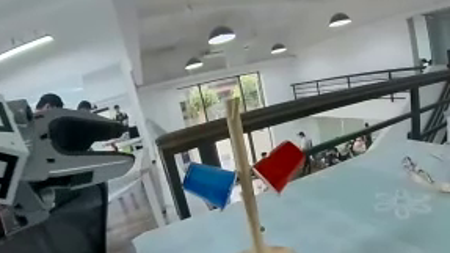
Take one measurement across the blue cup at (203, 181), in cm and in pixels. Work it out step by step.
Actual size ≈ 7.5 cm
Endpoints: (186, 176), (230, 191)
Size in the image = √((230 − 186)² + (191 − 176)²) = 46 px
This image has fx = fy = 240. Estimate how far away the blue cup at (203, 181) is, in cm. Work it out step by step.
Depth = focal length × actual size ÷ size in the image = 240 × 7.5 ÷ 46 = 39.1 cm
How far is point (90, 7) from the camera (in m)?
3.454
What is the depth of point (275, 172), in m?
0.373
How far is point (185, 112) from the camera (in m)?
6.436
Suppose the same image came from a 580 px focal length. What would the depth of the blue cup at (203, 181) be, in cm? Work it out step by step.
Depth = focal length × actual size ÷ size in the image = 580 × 7.5 ÷ 46 = 94.6 cm
